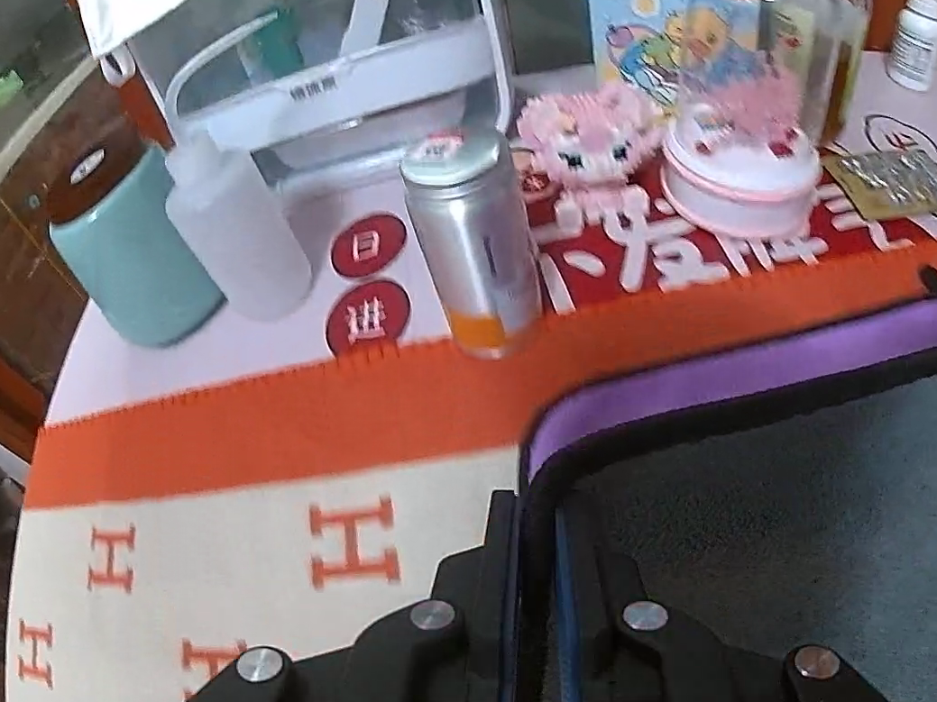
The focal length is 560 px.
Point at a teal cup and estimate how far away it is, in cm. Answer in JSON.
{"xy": [123, 261], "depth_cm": 27.9}
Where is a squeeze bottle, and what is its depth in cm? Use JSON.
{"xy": [240, 234], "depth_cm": 29.2}
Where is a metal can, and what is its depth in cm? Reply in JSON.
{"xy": [479, 244], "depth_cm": 23.9}
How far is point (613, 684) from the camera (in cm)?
7.1
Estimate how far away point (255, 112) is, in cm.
31.1
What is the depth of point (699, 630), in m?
0.076
